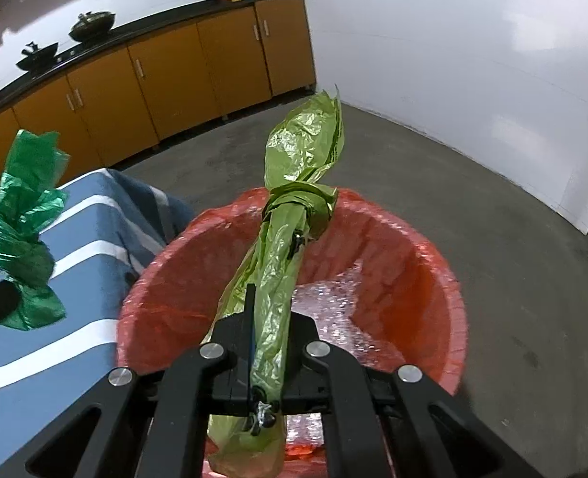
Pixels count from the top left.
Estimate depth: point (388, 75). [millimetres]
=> Somewhere near 1366 mm.
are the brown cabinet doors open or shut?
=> the cabinet doors are shut.
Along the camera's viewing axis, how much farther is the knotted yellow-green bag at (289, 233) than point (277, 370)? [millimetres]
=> About 32 mm.
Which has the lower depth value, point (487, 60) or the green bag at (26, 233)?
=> Pretty sure it's the green bag at (26, 233).
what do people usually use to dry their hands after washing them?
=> a towel
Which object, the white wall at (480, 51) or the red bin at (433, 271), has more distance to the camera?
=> It would be the white wall.
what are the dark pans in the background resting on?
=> they're sitting on the black countertop.
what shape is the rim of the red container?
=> the rim is round.
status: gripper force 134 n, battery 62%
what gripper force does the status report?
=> 134 n
